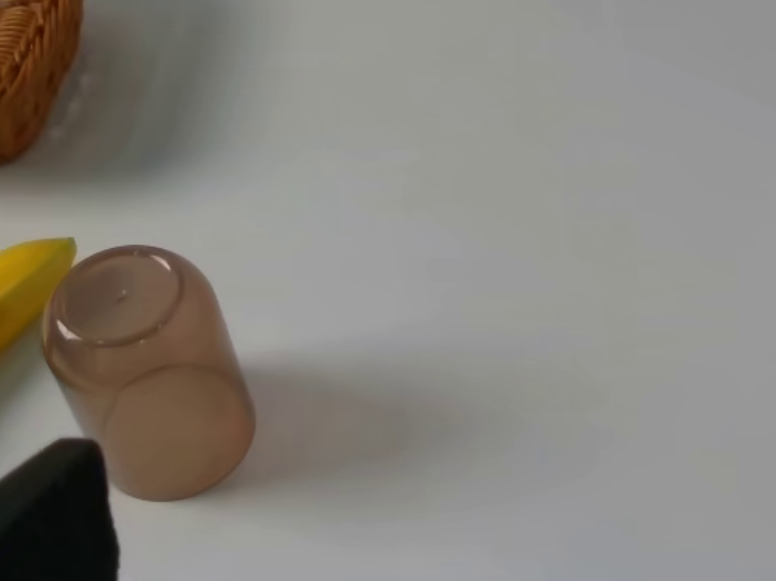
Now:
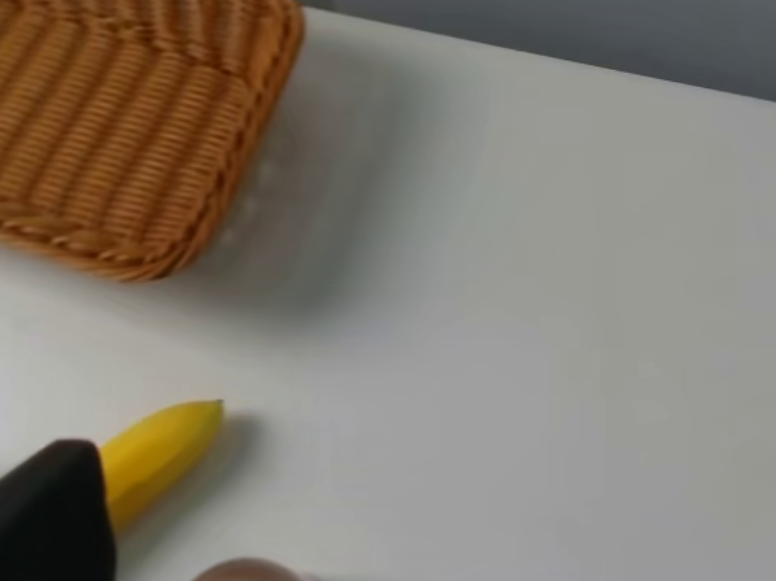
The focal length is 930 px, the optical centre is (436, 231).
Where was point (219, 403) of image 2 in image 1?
[69, 239]
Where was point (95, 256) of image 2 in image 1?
out of view
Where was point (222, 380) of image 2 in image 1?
[70, 238]
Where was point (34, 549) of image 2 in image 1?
on the gripper
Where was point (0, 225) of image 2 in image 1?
out of view
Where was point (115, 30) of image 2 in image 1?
out of view
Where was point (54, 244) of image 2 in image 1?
out of view
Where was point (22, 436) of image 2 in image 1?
out of view
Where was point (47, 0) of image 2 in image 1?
out of view
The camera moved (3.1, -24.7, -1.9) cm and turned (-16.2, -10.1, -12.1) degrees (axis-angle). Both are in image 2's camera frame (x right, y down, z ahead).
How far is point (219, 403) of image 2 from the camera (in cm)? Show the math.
Match in image 1: (69, 239)
Lens distortion: small
Without the rotation = (69, 239) rotated by (16.2, 10.1, 12.1) degrees = (269, -84)
Disparity in y = -84 - 403 = -487 px
Pixels from centre = -84 - 231 = -315 px
Depth = (focal length * move down - pixels from centre * move ahead) / disparity = (930 * (-24.7) - (-315) * (-1.9)) / (-487) = (-22971 - 598.5) / (-487) = -23569.5 / (-487) = 48.4 cm
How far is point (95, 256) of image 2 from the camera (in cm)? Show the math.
Match in image 1: out of view, so can't triangulate
Depth ~ 47.2 cm
